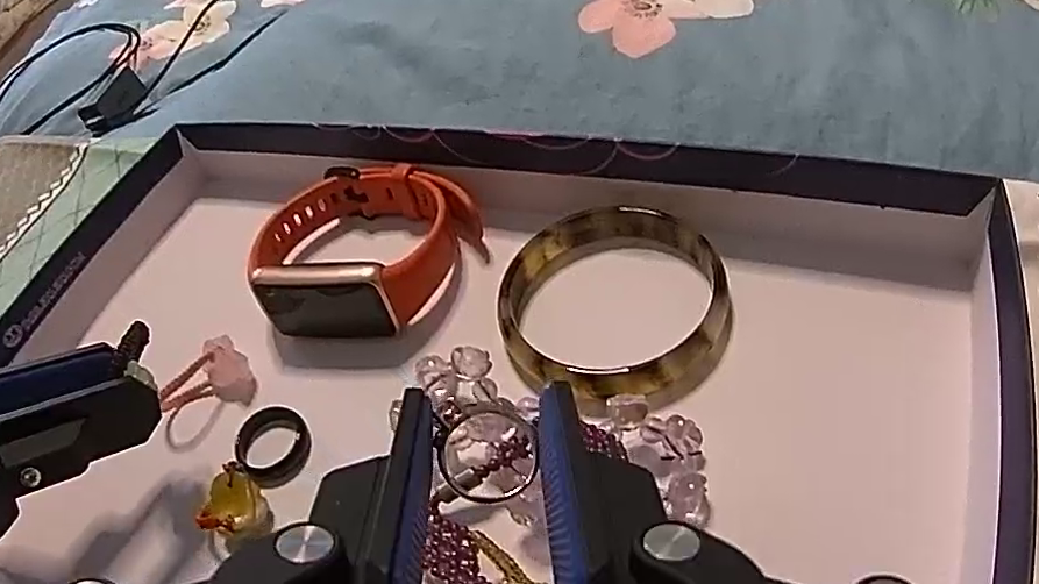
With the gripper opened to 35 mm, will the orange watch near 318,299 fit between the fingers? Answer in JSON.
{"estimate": false}

